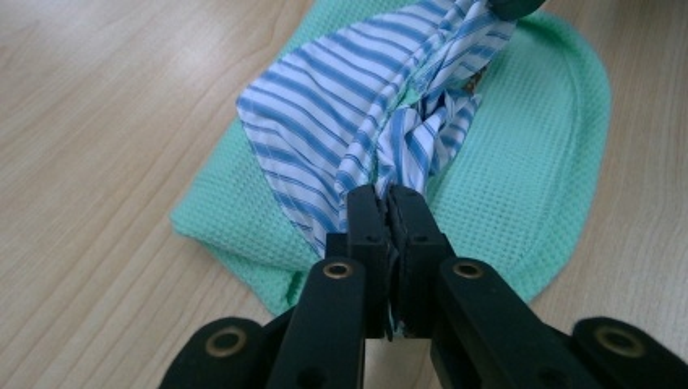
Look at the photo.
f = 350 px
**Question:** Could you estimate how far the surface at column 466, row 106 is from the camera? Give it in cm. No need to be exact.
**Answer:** 16 cm or so.

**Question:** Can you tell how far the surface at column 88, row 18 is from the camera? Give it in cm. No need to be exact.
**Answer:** 22 cm.

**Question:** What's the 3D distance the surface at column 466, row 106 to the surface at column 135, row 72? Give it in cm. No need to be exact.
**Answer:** Somewhere around 18 cm.

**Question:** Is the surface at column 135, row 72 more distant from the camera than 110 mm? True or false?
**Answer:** true

